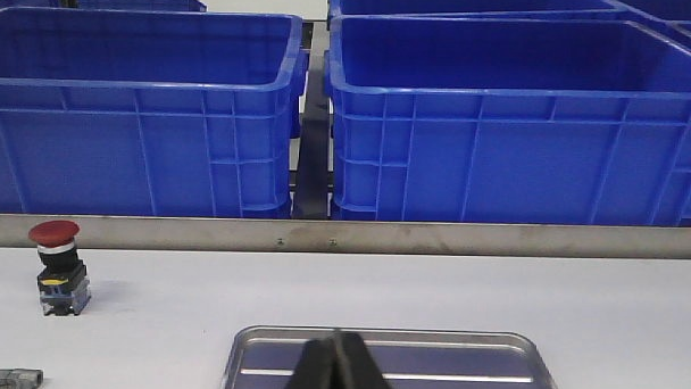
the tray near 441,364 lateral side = right
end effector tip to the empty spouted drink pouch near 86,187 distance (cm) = no empty spouted drink pouch in this image
